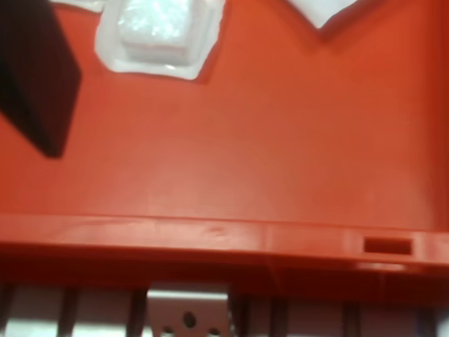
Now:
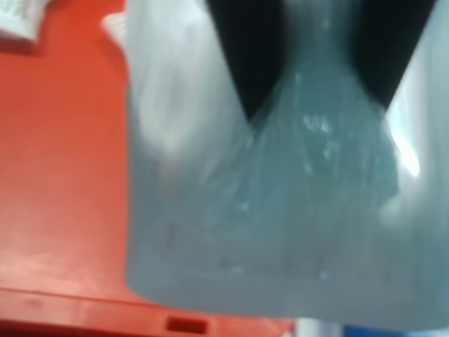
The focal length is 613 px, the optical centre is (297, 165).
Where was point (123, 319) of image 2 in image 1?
[314, 242]
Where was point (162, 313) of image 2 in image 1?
[357, 233]
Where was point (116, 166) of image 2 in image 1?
[281, 101]
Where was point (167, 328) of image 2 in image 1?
[365, 250]
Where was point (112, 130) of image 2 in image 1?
[272, 64]
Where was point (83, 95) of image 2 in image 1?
[238, 32]
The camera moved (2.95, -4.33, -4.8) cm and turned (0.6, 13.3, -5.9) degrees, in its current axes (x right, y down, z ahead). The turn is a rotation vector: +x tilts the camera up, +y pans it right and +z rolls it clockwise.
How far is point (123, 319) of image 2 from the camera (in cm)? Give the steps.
Same point in image 1: (314, 242)
Lens distortion: small
Without the rotation = (314, 242) rotated by (-0.6, -13.3, 5.9) degrees = (161, 244)
Parallax in y = 244 - 319 = -75 px
Pixels from centre = 244 - 165 = 79 px
Depth = (focal length * move down - pixels from centre * move ahead) / parallax = (613 * (-4.33) - 79 * (-4.8)) / (-75) = (-2654.29 - (-379.2)) / (-75) = -2275.09 / (-75) = 30.3 cm
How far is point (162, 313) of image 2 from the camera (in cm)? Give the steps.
Same point in image 1: (357, 233)
Lens distortion: small
Without the rotation = (357, 233) rotated by (-0.6, -13.3, 5.9) degrees = (207, 238)
Parallax in y = 238 - 313 = -75 px
Pixels from centre = 238 - 165 = 73 px
Depth = (focal length * move down - pixels from centre * move ahead) / parallax = (613 * (-4.33) - 73 * (-4.8)) / (-75) = (-2654.29 - (-350.4)) / (-75) = -2303.89 / (-75) = 30.7 cm
